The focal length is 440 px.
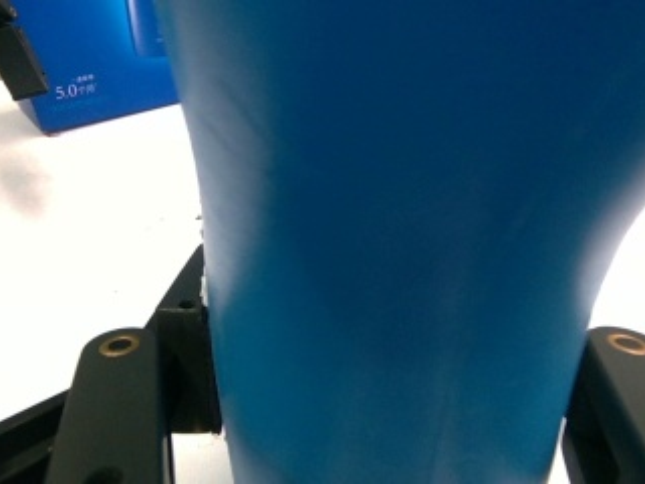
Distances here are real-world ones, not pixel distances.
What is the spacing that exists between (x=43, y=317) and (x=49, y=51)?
25.1 centimetres

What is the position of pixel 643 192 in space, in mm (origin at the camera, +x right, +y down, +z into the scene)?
(34, -5, 48)

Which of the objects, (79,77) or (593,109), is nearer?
(593,109)

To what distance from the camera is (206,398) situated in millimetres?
79

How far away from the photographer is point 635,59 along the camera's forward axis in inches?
1.49

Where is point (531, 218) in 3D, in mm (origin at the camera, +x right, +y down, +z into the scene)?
(21, -2, 45)

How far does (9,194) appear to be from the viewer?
0.925 ft

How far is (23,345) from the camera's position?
17.9 cm

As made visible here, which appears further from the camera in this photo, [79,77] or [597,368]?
[79,77]

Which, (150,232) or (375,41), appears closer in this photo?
(375,41)

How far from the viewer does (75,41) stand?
1.127ft

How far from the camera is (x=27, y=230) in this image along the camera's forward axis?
247 millimetres

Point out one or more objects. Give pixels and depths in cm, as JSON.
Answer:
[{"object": "bottle", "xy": [426, 232], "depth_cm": 4.6}]

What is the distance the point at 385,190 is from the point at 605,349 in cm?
5.5

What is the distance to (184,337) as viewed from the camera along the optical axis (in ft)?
0.255

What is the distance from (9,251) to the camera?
23.2cm

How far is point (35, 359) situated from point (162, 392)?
146 mm

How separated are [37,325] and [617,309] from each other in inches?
10.19
